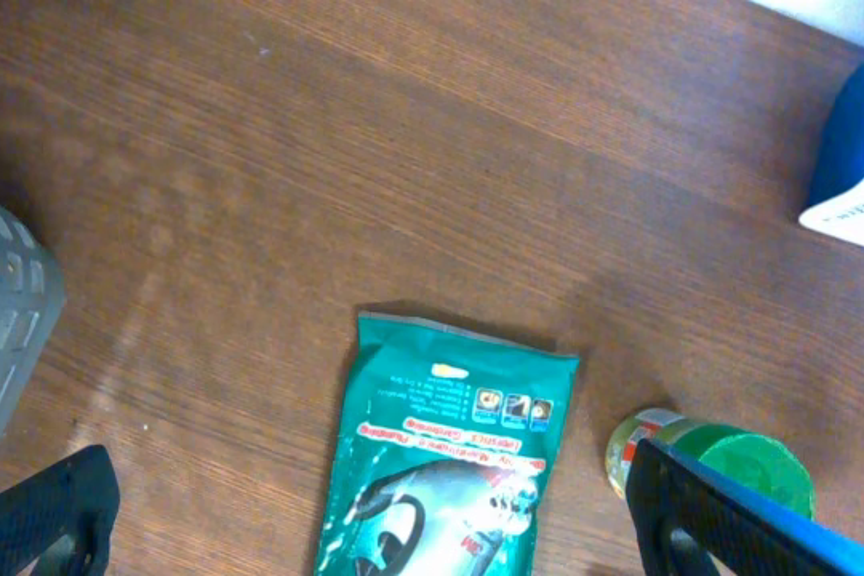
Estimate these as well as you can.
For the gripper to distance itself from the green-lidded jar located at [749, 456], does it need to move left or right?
left

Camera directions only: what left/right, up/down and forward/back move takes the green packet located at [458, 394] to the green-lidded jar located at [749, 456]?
right 13.7 cm, down 2.1 cm, back 5.5 cm

